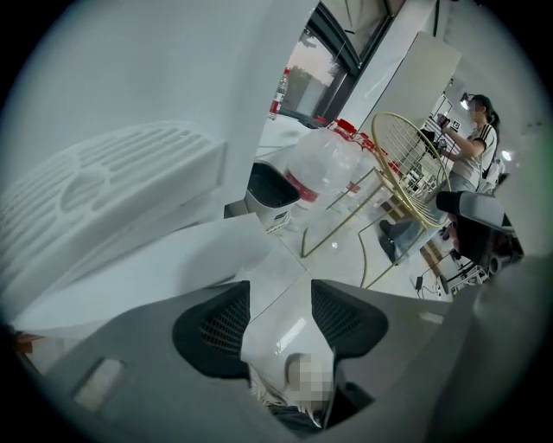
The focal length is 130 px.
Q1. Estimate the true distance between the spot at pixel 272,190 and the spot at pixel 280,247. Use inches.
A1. 10.0 inches

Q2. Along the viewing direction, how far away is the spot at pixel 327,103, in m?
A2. 0.989 meters

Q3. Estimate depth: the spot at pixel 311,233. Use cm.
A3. 69.8 centimeters

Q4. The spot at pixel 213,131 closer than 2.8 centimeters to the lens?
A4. no

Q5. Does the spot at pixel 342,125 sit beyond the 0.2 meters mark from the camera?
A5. yes

